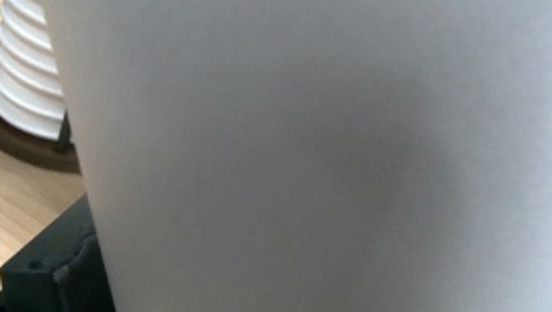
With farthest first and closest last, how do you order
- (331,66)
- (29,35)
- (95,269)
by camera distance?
1. (29,35)
2. (95,269)
3. (331,66)

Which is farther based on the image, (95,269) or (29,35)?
(29,35)

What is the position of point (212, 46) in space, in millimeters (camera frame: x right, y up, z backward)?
(-6, 11, -44)

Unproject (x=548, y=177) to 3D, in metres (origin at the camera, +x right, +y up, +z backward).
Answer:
(0.031, -0.002, -0.049)

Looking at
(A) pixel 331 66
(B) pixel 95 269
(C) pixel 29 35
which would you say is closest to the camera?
(A) pixel 331 66

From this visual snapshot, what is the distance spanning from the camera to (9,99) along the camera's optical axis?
272mm

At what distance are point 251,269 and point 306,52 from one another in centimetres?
2.5

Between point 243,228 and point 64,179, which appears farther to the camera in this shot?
point 64,179

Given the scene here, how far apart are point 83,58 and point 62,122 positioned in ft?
0.809

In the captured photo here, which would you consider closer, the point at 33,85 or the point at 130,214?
the point at 130,214

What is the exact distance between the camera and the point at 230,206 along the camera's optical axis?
50mm

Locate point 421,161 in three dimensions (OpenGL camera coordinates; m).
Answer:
(0.015, -0.001, -0.046)

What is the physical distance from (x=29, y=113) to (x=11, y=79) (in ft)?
0.072

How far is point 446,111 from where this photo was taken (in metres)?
0.044

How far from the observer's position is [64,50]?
53mm

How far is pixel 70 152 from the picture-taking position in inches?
11.11

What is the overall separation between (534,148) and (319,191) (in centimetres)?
2.4

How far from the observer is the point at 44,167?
10.94 inches

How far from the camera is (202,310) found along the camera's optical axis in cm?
5.5

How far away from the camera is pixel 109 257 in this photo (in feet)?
0.204

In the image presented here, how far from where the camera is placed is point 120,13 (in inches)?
1.82
